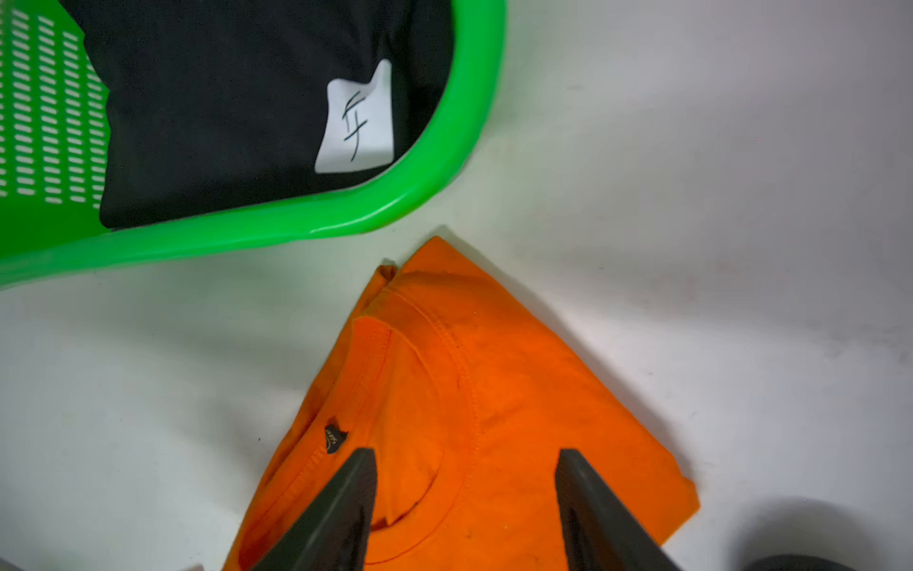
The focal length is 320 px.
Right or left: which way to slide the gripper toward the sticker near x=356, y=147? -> Left.
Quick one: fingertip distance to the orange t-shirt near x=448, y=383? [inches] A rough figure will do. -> 3 in.
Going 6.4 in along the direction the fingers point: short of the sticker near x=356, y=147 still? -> No.
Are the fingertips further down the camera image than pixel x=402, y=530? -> No.
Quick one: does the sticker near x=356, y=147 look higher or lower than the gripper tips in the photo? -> Higher.
